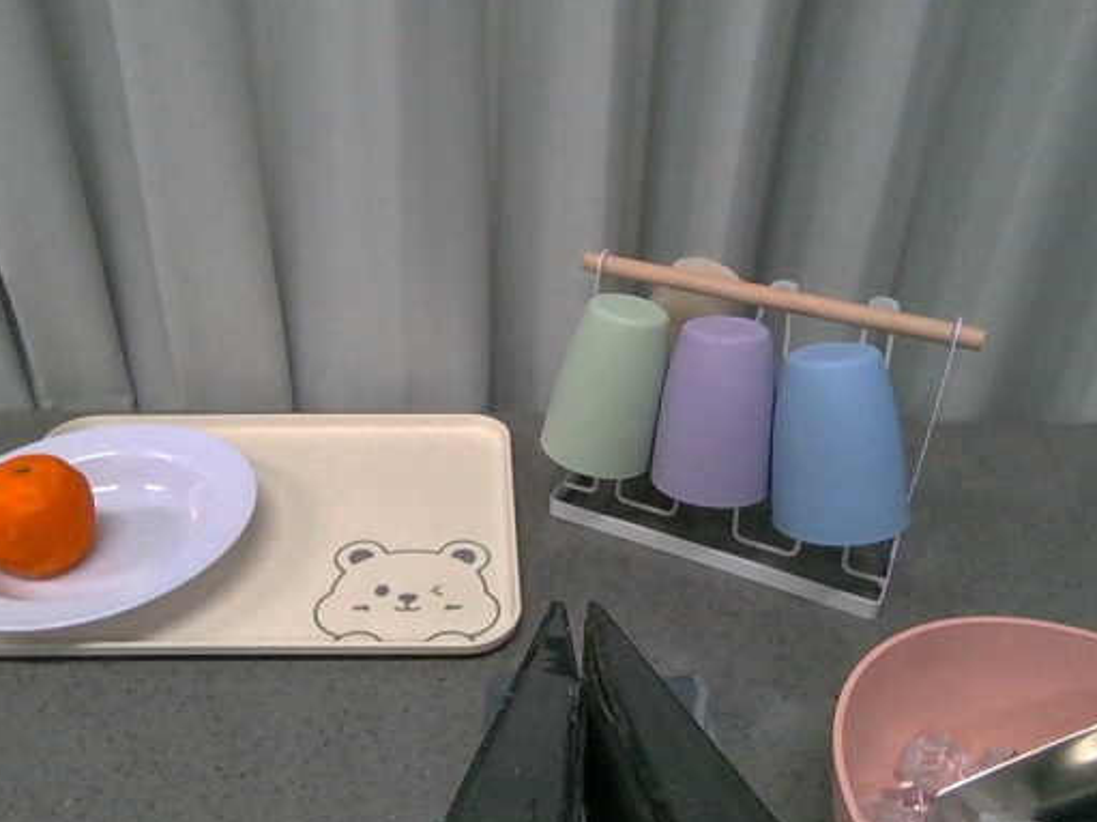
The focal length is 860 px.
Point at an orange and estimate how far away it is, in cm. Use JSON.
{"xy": [31, 505], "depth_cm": 52.9}
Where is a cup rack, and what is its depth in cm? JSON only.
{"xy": [846, 580], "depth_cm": 55.6}
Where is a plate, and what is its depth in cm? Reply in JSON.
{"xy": [172, 486], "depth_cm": 64.7}
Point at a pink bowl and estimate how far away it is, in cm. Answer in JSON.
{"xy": [1022, 683], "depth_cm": 39.9}
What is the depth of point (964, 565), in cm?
58.4
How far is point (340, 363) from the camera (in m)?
0.742
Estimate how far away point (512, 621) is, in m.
0.531
